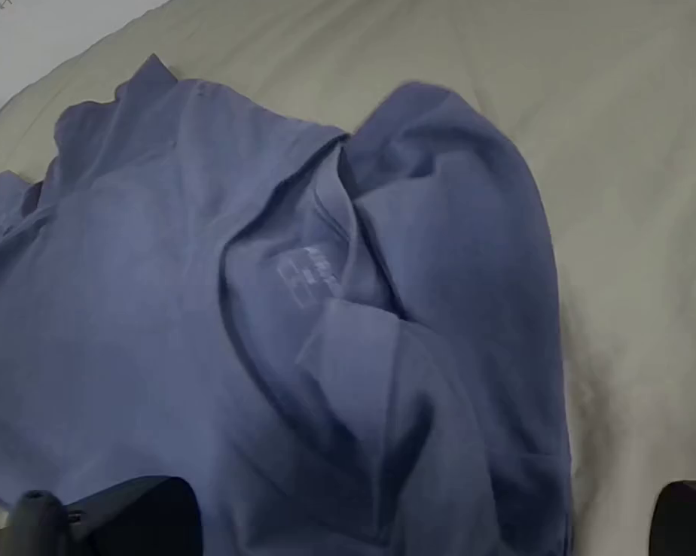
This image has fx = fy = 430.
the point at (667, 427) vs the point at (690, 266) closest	point at (667, 427)
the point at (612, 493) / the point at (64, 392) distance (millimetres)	321
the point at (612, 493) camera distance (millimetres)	107
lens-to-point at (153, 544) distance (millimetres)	91
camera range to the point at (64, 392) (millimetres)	256
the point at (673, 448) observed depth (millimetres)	106
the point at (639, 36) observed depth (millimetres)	221
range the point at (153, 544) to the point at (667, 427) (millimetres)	161
